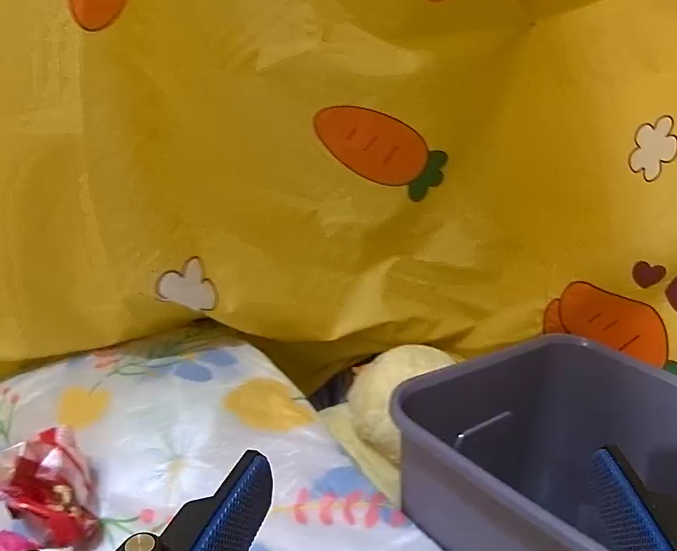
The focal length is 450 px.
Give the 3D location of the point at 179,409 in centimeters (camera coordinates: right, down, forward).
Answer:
(-13.8, 10.6, 34.6)

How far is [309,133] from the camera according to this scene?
459 millimetres

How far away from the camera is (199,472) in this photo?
0.959 feet

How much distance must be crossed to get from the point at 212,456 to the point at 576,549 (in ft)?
0.842

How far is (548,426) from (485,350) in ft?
0.642

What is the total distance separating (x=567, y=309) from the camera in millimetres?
442

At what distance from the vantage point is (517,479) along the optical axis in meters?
0.376

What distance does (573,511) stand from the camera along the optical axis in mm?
353

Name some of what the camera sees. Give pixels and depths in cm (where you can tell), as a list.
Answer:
- flowered cloth (160, 406): 34.7 cm
- red crumpled wrapper (47, 486)

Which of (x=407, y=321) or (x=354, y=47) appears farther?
(x=407, y=321)

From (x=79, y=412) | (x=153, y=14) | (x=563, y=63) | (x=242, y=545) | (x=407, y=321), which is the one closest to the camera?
(x=242, y=545)

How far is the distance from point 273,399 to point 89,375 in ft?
0.643

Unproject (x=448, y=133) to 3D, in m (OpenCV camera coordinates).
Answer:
(0.121, -0.169, 0.491)

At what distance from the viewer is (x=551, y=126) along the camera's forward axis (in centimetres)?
45.1

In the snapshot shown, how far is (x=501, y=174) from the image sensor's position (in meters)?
0.508

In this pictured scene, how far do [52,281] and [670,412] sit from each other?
55.8cm

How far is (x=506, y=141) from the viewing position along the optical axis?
494mm
